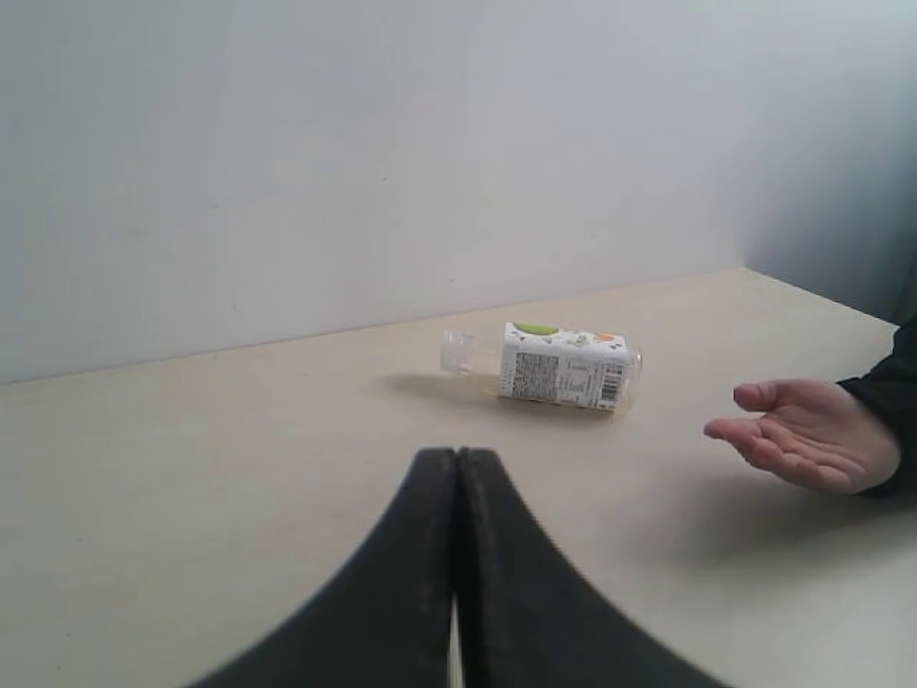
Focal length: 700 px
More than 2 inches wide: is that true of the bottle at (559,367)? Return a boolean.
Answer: True
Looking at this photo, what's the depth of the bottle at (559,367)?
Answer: 62.4 centimeters.
